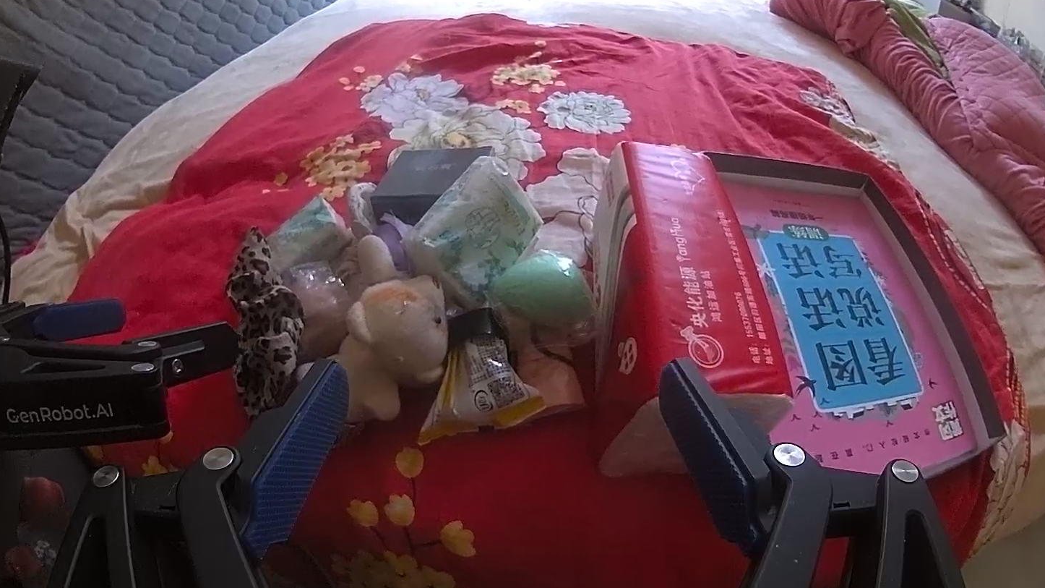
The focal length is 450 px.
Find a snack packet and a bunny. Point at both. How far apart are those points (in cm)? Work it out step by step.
Snack packet: at (478, 382), depth ≈ 21.4 cm
Bunny: at (400, 326), depth ≈ 20.1 cm
Difference in the image plane ≈ 4.7 cm
Depth difference = 21.4 - 20.1 = 1.3 cm
Straight-line distance = sqrt(difference in the image plane^2 + depth difference^2) = sqrt(4.7^2 + 1.3^2) = 4.9 cm
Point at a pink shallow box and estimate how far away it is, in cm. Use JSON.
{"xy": [856, 304], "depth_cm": 26.3}
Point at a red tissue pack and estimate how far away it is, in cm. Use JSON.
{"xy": [669, 296], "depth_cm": 18.0}
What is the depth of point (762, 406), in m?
0.15
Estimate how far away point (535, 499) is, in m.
0.20
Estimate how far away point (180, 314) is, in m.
0.28
